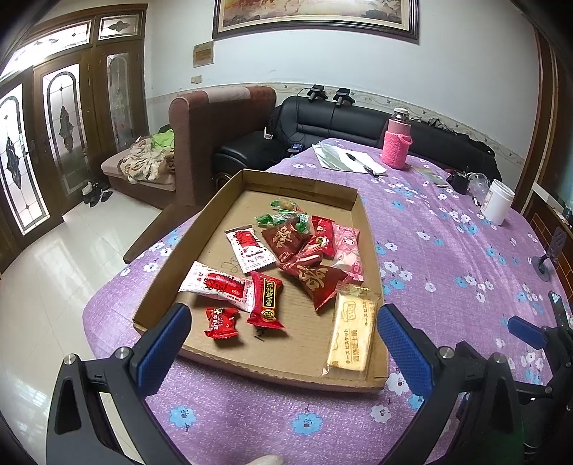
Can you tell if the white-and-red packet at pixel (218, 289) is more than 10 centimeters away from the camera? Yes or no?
Yes.

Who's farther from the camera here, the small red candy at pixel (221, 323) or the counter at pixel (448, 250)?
Looks like the counter.

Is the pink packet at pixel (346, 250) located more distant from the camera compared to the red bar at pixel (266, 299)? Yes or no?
Yes.

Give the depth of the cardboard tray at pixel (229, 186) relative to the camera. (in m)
0.322 meters from the camera.

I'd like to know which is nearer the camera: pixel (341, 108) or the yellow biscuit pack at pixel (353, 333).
Looks like the yellow biscuit pack at pixel (353, 333).

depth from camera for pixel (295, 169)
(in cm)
46.2 centimeters from the camera.

